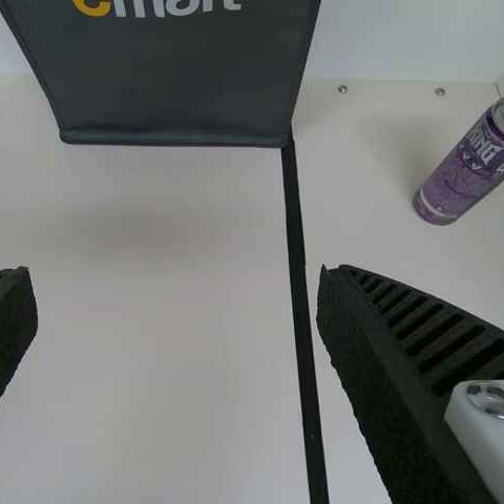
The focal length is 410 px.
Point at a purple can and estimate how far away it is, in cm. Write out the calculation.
Location: (474, 168)
Opposite edges: (461, 140), (500, 182)
Apparent size = √((500 - 461)² + (182 - 140)²) = 57 px
Actual size ≈ 5.6 cm
Depth = focal length × actual size / apparent size = 410 × 5.6 / 57 = 40.3 cm
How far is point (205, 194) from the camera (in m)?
0.507
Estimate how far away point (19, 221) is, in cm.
48.9
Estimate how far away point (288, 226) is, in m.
0.490
